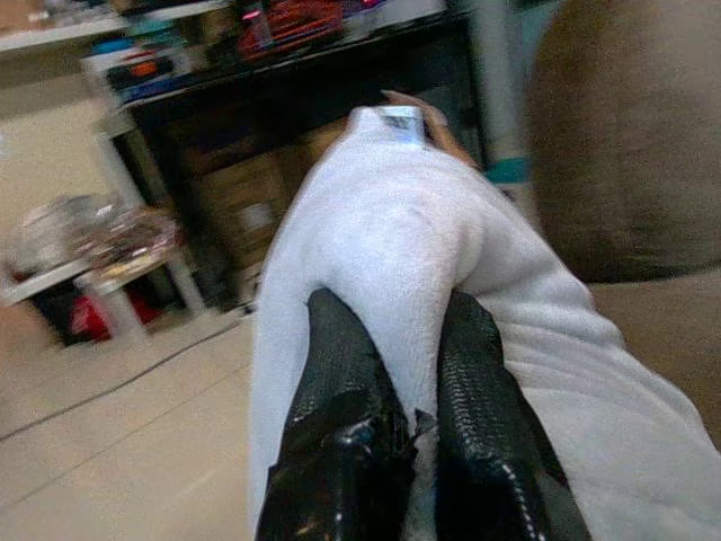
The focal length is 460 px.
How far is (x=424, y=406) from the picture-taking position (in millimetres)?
62

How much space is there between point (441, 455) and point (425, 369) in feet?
0.037

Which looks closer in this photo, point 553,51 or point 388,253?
point 388,253

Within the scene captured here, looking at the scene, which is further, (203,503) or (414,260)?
(203,503)

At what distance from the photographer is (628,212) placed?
1.211 ft

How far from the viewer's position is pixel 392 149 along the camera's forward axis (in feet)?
0.506

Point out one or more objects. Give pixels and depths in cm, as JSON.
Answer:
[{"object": "small white tag", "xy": [399, 118], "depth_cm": 17.3}]

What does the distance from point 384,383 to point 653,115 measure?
0.388 meters

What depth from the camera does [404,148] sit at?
0.155 m

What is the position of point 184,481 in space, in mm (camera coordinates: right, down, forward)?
(-347, 416, 867)

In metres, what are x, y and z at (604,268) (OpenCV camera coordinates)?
(0.213, 0.003, 0.403)

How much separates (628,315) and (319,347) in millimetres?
357

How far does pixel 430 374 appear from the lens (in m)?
0.064

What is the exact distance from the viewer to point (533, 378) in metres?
0.097

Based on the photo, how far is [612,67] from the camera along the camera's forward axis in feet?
1.159

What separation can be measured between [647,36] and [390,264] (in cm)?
39.7

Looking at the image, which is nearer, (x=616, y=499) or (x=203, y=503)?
(x=616, y=499)

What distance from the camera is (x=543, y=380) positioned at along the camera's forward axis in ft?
0.318
